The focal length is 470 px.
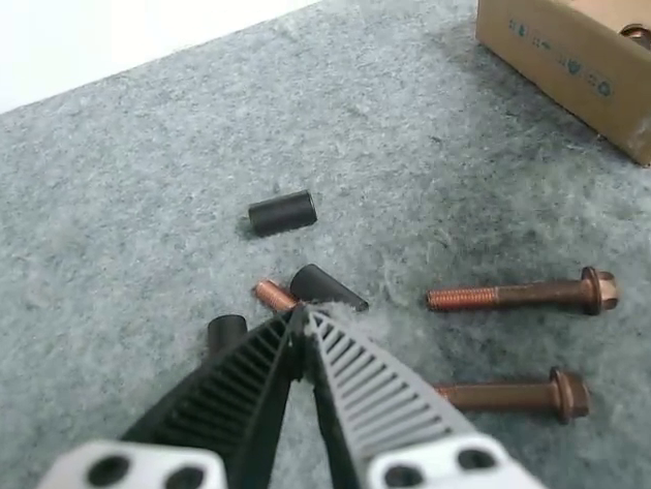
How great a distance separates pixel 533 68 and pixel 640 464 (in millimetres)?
220

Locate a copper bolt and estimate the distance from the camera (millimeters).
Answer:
(272, 296), 219 millimeters

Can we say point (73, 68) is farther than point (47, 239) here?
Yes

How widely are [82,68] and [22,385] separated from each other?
10.66 inches

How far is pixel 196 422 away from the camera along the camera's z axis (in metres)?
0.086

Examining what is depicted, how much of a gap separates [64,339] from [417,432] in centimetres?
21.2

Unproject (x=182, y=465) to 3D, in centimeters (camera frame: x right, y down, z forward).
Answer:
(-2.2, 3.3, 7.1)

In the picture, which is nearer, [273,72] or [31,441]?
[31,441]

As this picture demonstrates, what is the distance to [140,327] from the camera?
230mm

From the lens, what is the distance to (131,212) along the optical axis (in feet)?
0.929

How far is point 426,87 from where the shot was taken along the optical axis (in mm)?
307

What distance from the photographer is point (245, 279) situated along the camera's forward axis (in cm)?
23.7

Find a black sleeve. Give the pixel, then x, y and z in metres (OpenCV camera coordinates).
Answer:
[327,285], at (0.001, 0.019, 0.208)

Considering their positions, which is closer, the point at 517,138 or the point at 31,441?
the point at 31,441

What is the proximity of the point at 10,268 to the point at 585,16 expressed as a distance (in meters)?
0.341

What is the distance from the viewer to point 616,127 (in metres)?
0.241

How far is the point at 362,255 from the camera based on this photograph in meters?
0.233

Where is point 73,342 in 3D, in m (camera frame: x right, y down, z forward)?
(-0.124, 0.048, 0.231)

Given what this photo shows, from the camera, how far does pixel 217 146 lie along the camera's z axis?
0.309m
